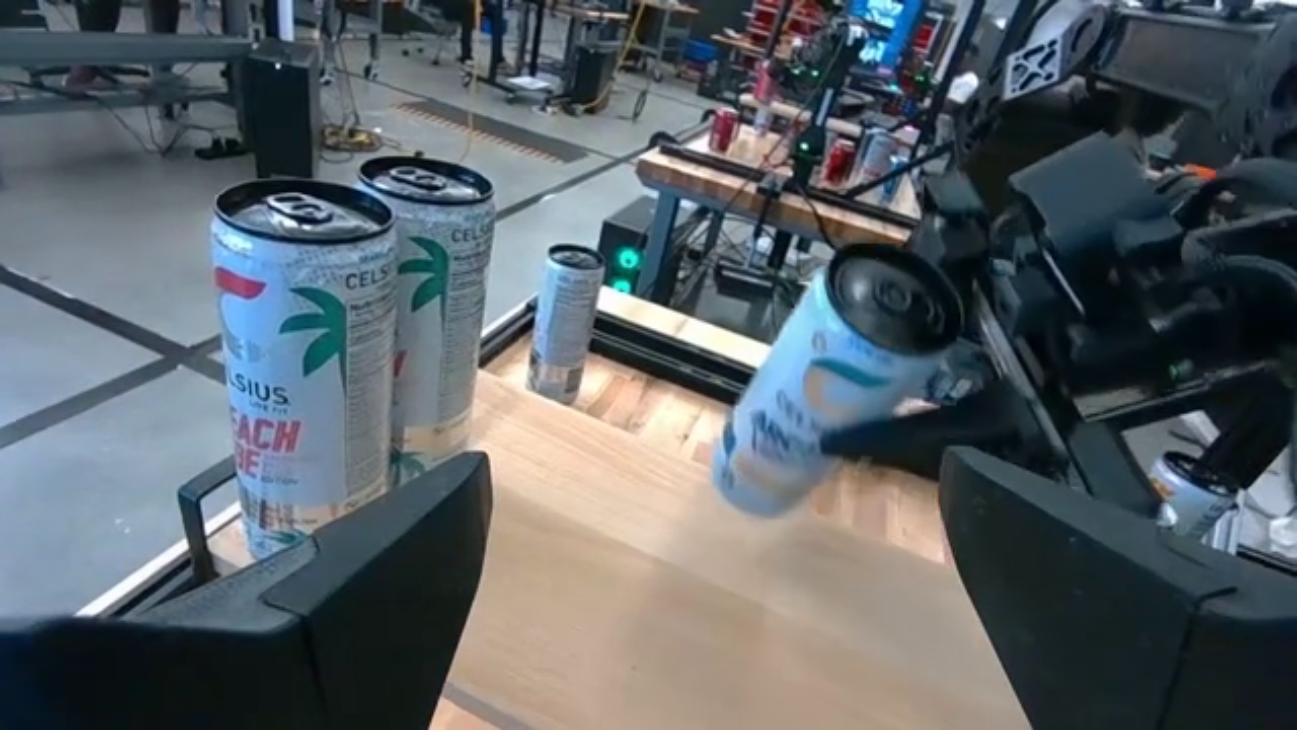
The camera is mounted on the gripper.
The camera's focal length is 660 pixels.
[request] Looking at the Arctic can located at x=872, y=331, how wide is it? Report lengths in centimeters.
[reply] I'd estimate 5.5 cm.
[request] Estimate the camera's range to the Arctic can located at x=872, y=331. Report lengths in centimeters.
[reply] The Arctic can located at x=872, y=331 sits about 24.2 cm away.
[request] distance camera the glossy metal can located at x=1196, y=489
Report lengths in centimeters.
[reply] It's about 51.3 cm away.
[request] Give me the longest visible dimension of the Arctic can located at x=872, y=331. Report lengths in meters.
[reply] Around 0.141 m, longest side.
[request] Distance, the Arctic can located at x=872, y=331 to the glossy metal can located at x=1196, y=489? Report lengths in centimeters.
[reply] I get 45.6 cm.
